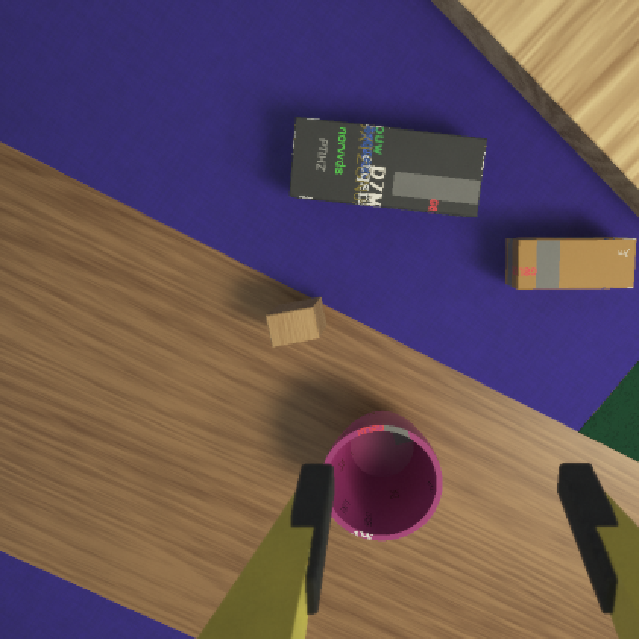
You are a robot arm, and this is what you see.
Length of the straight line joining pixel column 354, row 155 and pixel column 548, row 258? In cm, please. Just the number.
13.4
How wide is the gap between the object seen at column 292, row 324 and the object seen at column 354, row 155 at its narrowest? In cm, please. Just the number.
6.3
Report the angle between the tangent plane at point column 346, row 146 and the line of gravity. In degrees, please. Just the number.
90
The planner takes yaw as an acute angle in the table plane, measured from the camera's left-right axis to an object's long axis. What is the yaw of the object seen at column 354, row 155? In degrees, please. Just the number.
5
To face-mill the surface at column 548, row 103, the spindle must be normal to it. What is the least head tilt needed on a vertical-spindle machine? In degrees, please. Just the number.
89
